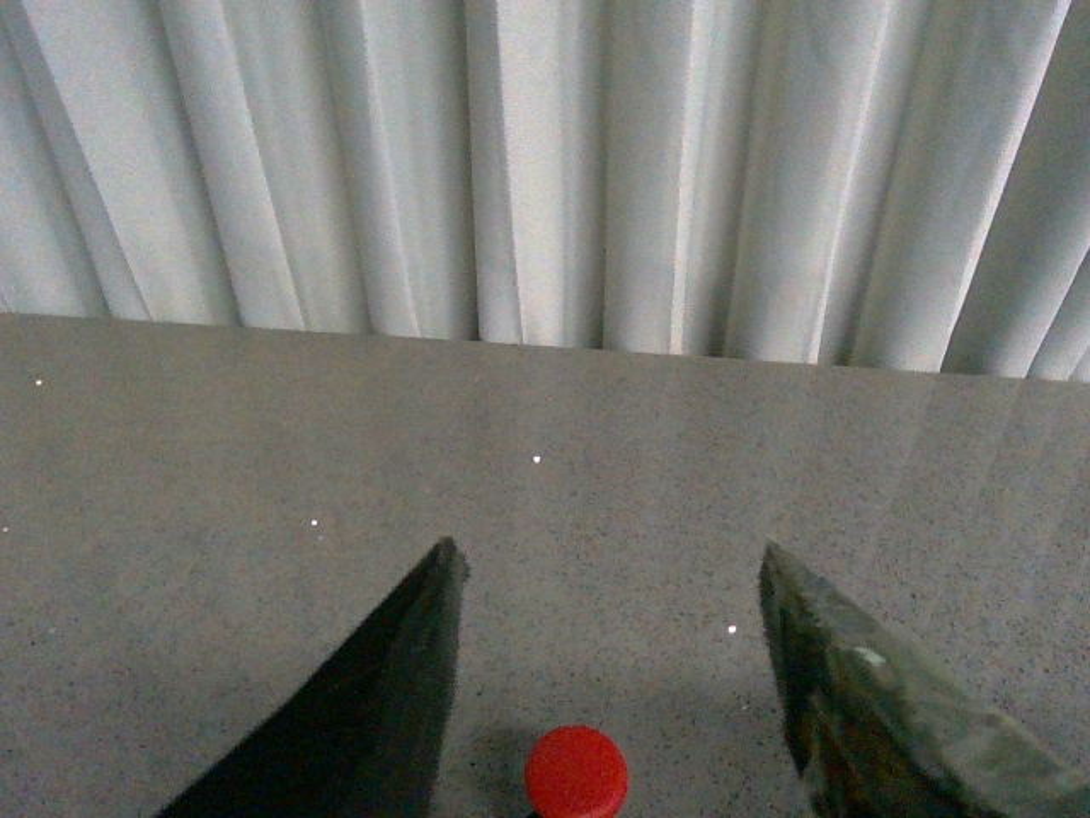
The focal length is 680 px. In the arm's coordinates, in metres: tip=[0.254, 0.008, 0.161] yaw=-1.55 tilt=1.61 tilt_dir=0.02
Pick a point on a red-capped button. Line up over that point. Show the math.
Red-capped button: pixel (576, 771)
Where the gripper would land: below the image
Gap right in the image ≈ 0.007 m
Gap up in the image ≈ 0.076 m
Image right, in the arm's axes = (cos(yaw), sin(yaw)) = (cos(-1.55), sin(-1.55)) = (0.021, -1.000)
Image up, in the arm's axes = (-sin(yaw), cos(yaw)) = (1.000, 0.021)
Move = gap right × image right + gap up × image up = 0.007 × (0.021, -1.000) + 0.076 × (1.000, 0.021) = (0.076, -0.005) m
Goal = tip + move = (0.254, 0.008) + (0.076, -0.005) = (0.330, 0.003) m
Distance to move = √(0.076² + (-0.005)²) = 0.076 m
Lined up before moving (within 0.02 m)? 0.076 ≥ 0.02, so no
